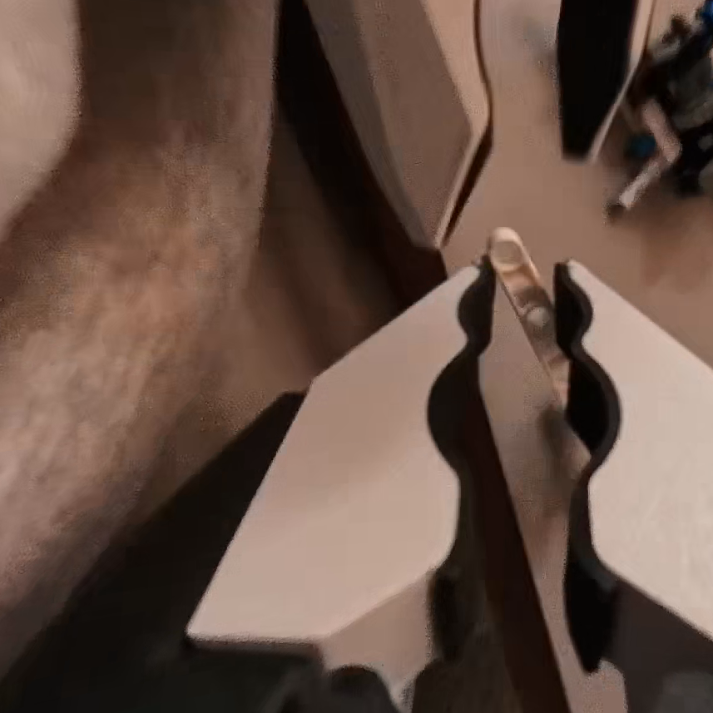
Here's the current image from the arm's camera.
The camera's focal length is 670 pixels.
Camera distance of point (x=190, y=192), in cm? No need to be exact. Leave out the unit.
12

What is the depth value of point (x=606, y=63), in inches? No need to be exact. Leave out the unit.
4

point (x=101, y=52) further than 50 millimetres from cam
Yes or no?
yes

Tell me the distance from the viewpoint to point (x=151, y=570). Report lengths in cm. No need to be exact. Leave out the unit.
8

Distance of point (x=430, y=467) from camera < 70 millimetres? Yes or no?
no

